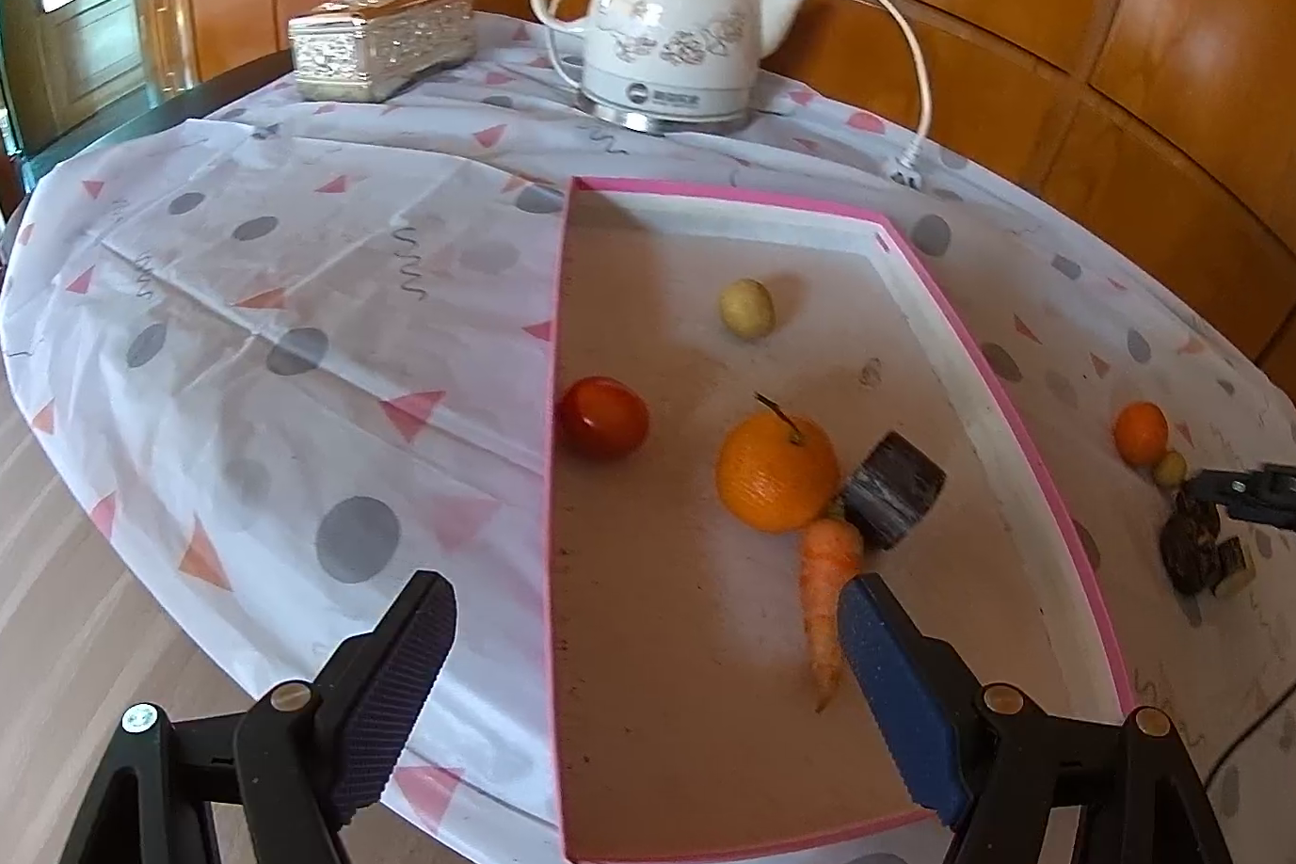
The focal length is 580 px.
- Sweeping a sheet leftward across the whole view, which ends up covered first: the carrot or the red tomato near x=600, y=415?
- The carrot.
- If the camera were pointing due south, would the carrot be east or west of the red tomato near x=600, y=415?
- West.
- Suppose a haze effect is added that grows stronger toward the bottom of the picture; which of the white kettle or the red tomato near x=600, y=415 looks hazier?
- The red tomato.
- In a re-render with exponential distance fog, which would show weaker contrast, the red tomato near x=600, y=415 or the white kettle?
- The white kettle.
- To crop the white kettle out of the photo while keeping the red tomato near x=600, y=415, which edge should you trim from: bottom or top?
- Top.
- A list sorted from nearest to farthest from the camera puts the carrot before the white kettle. Is that order correct or wrong?
- Correct.
